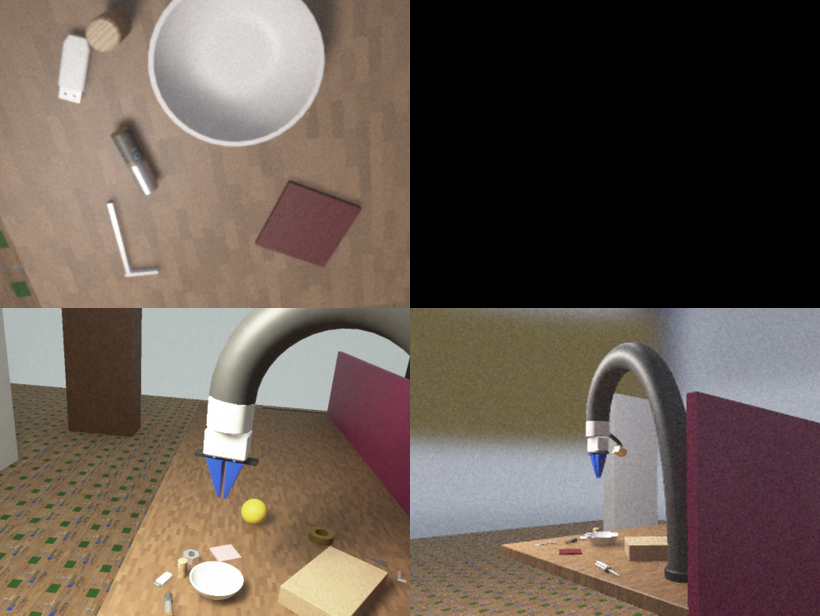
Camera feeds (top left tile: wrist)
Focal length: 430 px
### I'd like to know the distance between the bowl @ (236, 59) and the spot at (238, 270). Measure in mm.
179 millimetres.

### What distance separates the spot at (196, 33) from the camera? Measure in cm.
27.0 centimetres.

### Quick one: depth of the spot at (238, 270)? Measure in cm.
36.0 centimetres.

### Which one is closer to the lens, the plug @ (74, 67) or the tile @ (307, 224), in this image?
The plug.

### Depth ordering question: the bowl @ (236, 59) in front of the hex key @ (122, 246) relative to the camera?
Yes.

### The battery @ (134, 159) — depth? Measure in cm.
30.2 centimetres.

